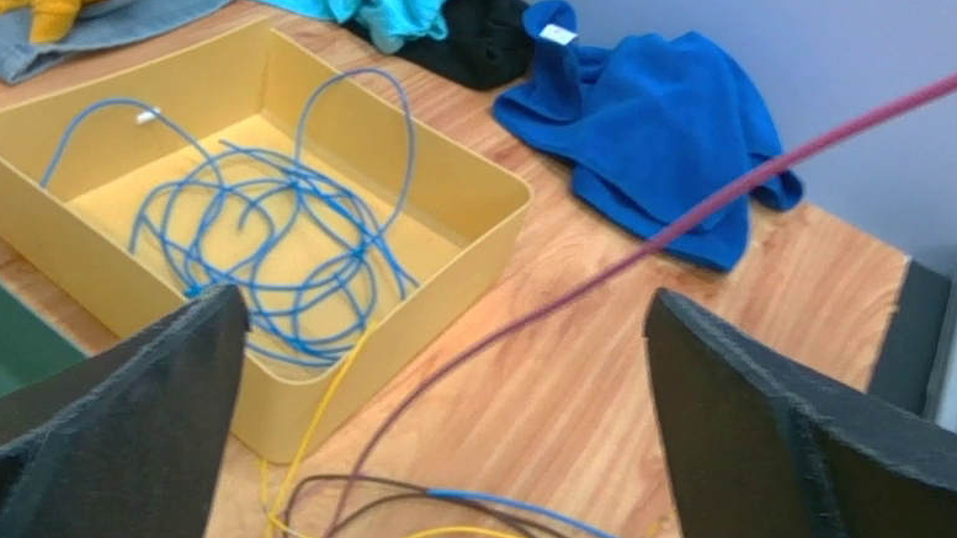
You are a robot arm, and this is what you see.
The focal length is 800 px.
Question: If a crop mistakenly cut the part of the yellow plastic tray at column 83, row 256 out of the photo, which half was kept, left or right? Answer in JSON.
Answer: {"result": "right"}

Question: Which direction, right or left, would a camera pan that heads toward the yellow plastic tray at column 83, row 256? Answer in JSON.
Answer: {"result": "left"}

